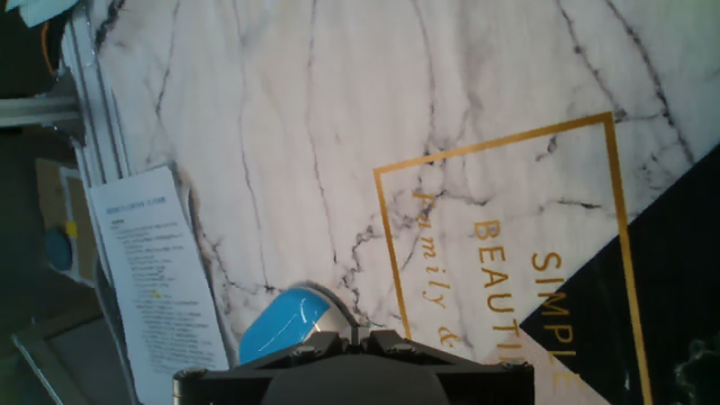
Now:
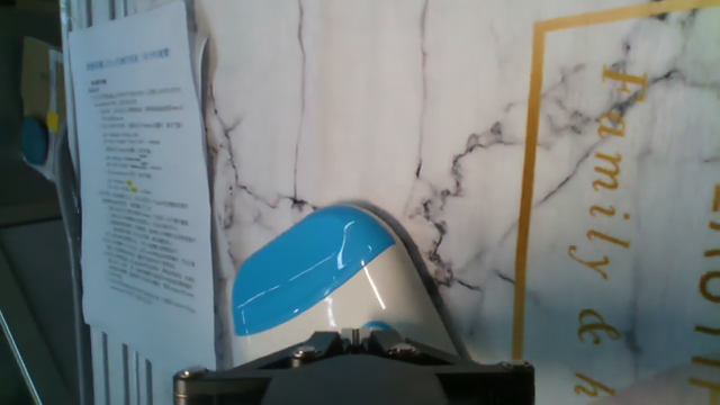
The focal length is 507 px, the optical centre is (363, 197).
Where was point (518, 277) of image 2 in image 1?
[402, 315]
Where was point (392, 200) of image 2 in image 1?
[325, 279]
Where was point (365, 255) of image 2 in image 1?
[314, 318]
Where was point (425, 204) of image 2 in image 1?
[344, 278]
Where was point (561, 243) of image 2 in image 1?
[418, 291]
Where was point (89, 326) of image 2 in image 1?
[143, 404]
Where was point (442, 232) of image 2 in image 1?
[357, 294]
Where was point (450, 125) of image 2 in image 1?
[345, 229]
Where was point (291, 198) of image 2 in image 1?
[265, 286]
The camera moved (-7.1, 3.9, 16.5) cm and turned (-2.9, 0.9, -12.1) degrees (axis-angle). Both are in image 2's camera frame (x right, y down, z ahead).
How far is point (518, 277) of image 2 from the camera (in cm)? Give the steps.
Same point in image 1: (402, 315)
Lens distortion: small
Without the rotation = (402, 315) rotated by (2.9, -0.9, 12.1) degrees = (371, 293)
Shift in x = 371 - 518 = -147 px
Pixels from centre = 371 - 363 = 8 px
Depth = (focal length * move right - pixels from centre * move ahead) / shift = (507 * (-7.1) - 8 * 16.5) / (-147) = (-3599.7 - 132) / (-147) = -3731.7 / (-147) = 25.4 cm
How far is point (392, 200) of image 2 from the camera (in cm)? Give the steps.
Same point in image 1: (325, 279)
Lens distortion: small
Without the rotation = (325, 279) rotated by (2.9, -0.9, 12.1) degrees = (304, 243)
Shift in x = 304 - 392 = -88 px
Pixels from centre = 304 - 363 = -59 px
Depth = (focal length * move right - pixels from centre * move ahead) / shift = (507 * (-7.1) - (-59) * 16.5) / (-88) = (-3599.7 - (-973.5)) / (-88) = -2626.2 / (-88) = 29.8 cm
